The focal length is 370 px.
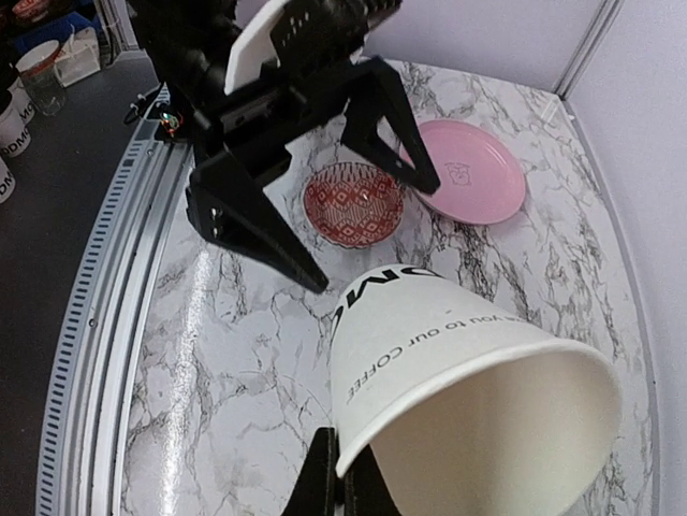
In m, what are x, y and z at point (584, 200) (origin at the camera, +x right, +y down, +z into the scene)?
(0.433, -0.095, 0.538)

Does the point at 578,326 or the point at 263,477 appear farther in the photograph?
the point at 578,326

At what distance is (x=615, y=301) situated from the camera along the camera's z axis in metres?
0.454

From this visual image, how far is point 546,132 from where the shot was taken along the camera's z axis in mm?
609

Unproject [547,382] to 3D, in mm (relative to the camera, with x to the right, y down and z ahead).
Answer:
(71, 42, 104)

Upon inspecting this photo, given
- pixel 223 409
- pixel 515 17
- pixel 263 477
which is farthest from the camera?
pixel 515 17

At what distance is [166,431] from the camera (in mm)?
344

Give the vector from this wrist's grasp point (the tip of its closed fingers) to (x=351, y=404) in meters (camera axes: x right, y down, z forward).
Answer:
(0.003, -0.016, -0.010)

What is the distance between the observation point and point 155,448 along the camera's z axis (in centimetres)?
33.4

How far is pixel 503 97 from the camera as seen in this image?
0.644 m

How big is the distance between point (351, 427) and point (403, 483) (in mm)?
54

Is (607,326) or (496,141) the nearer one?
(607,326)

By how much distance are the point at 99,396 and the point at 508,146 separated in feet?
2.333

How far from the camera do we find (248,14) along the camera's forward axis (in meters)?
0.632

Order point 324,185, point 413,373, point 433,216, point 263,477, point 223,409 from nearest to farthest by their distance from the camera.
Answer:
point 413,373 → point 263,477 → point 223,409 → point 324,185 → point 433,216

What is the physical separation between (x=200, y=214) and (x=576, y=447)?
0.187 metres

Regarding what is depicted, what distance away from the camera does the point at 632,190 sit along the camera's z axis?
0.506 meters

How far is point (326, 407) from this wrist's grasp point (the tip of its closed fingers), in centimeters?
30.0

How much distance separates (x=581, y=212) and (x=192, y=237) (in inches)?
23.75

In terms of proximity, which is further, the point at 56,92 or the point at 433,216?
the point at 56,92

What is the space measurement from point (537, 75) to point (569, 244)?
0.457m

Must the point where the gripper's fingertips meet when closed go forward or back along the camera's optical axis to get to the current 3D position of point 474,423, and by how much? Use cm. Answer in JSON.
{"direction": "forward", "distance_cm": 3.0}

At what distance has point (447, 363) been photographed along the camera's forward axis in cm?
6.8

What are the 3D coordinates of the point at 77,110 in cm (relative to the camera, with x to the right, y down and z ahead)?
(-50.0, -28.2, 56.3)

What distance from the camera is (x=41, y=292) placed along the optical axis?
40.2 centimetres

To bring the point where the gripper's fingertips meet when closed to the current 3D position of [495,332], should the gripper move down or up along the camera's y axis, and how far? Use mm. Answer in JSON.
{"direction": "up", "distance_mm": 35}

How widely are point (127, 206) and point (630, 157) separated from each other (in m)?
0.844
